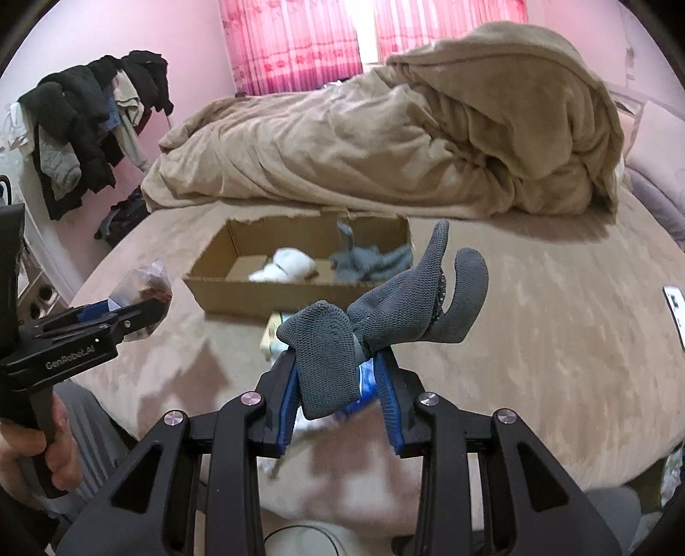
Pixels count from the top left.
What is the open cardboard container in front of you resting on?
It is resting on the beige-covered bed.
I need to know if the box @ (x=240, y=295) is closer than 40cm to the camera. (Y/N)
Y
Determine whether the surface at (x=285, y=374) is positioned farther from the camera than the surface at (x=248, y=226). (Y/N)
N
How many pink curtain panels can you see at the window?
You can see two pink curtain panels.
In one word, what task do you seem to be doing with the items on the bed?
Tidying
